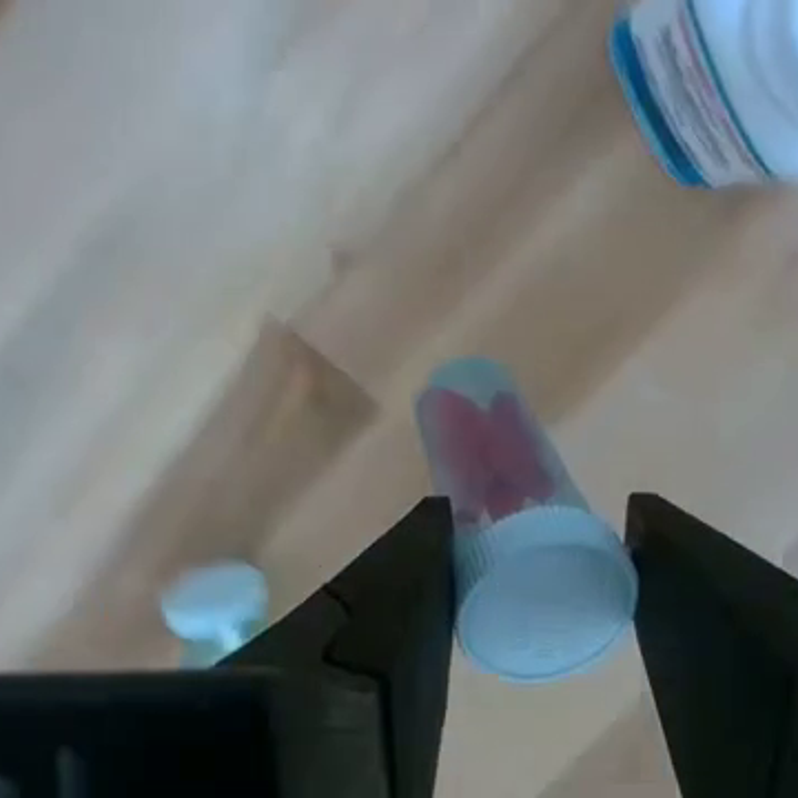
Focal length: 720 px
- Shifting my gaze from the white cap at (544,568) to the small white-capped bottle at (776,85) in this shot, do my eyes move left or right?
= right
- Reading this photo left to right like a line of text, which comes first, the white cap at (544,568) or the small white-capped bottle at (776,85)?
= the white cap
